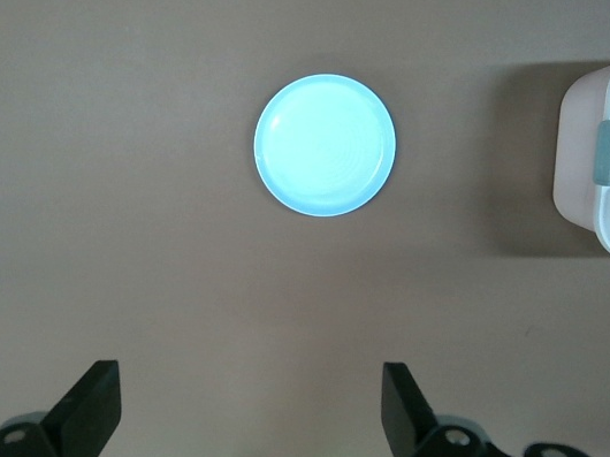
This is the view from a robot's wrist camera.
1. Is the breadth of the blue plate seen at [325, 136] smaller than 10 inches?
Yes
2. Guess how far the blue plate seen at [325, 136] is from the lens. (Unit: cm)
59.8 centimetres
